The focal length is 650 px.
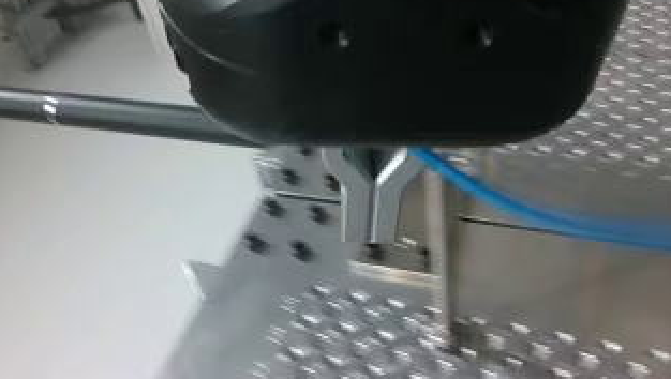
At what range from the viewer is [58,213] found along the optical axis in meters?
1.526

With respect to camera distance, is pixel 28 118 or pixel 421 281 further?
pixel 28 118

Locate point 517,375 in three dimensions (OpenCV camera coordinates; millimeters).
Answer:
(82, 84, 297)

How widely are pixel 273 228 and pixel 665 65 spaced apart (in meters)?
0.298

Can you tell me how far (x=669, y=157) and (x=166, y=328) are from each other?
1.039m

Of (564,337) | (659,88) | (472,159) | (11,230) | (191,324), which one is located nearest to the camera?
(564,337)

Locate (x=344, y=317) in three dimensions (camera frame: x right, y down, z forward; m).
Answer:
(0.004, 0.066, 0.333)

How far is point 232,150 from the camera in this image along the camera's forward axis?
5.276 ft

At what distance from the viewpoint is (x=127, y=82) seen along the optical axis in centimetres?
190.1

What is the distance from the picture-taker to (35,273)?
4.584ft

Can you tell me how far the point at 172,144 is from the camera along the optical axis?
166.1cm

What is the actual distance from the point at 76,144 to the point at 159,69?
359 mm

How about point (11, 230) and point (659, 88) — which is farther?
point (11, 230)

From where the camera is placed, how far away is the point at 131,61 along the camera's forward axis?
1.991 metres

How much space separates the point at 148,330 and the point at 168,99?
77.4cm

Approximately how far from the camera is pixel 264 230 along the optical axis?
0.389m

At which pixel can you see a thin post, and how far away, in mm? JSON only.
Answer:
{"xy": [438, 260], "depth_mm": 276}

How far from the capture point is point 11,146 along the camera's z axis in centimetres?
175.3
